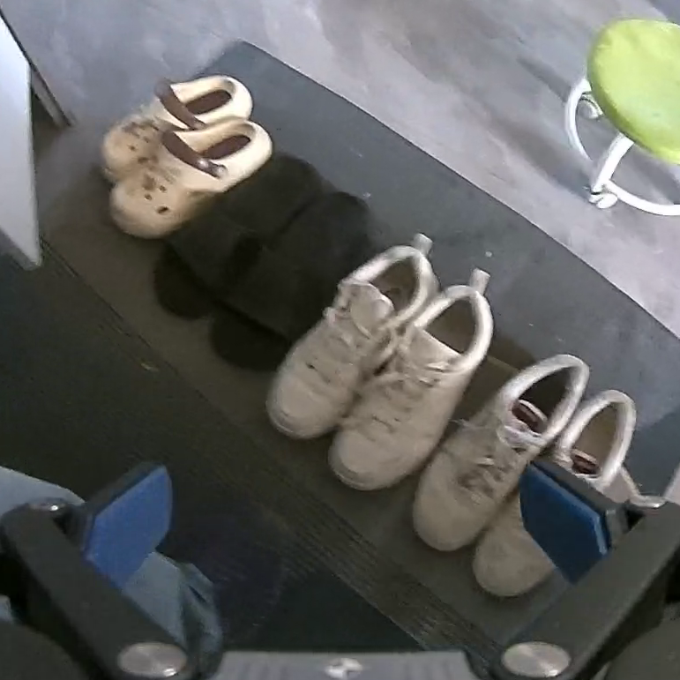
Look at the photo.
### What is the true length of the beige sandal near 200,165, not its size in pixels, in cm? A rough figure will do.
25 centimetres.

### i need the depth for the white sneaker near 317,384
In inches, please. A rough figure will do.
31 inches.

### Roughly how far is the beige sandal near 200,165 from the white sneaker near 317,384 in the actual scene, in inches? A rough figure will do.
14 inches.

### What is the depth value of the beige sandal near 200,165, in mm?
882 millimetres.

